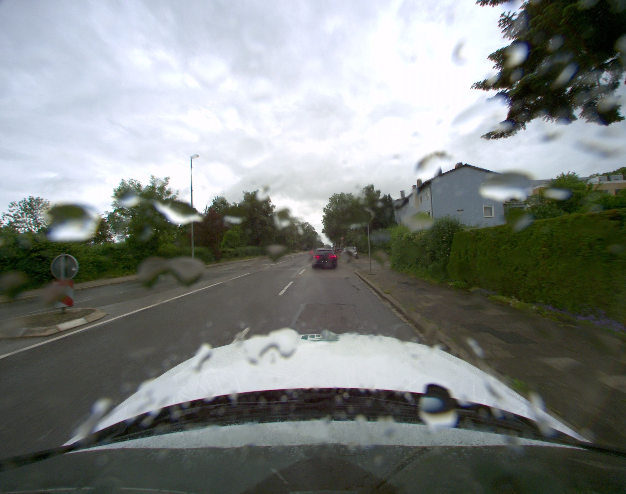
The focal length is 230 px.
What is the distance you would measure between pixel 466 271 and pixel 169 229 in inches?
843

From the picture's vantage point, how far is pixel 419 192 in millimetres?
33505

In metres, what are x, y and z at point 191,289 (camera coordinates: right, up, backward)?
(-4.65, -1.59, -8.62)

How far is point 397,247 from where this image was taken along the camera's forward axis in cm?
1267

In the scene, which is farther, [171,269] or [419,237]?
[171,269]

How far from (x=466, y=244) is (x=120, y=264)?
771 inches

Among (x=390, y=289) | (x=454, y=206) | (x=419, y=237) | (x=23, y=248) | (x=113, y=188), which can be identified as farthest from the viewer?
(x=454, y=206)

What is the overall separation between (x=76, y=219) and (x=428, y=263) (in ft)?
225

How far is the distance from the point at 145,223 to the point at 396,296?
2051 cm

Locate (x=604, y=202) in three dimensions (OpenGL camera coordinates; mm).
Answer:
(13900, 2067, -11337)

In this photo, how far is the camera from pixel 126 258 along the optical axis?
16.2 meters

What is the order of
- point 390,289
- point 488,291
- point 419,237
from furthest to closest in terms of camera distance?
1. point 419,237
2. point 390,289
3. point 488,291

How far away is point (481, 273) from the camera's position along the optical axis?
628cm

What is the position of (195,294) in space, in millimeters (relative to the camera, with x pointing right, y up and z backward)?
(-3987, -1575, -7657)

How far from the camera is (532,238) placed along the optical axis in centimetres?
478

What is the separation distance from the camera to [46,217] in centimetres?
3873

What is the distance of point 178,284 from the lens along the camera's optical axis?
9.94 meters

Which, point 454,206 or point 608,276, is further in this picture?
point 454,206

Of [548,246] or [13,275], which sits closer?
[548,246]

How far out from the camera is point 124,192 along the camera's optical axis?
1705 cm

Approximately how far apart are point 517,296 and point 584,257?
184cm

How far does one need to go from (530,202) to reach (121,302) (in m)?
38.0

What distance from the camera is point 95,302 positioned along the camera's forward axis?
5626 mm
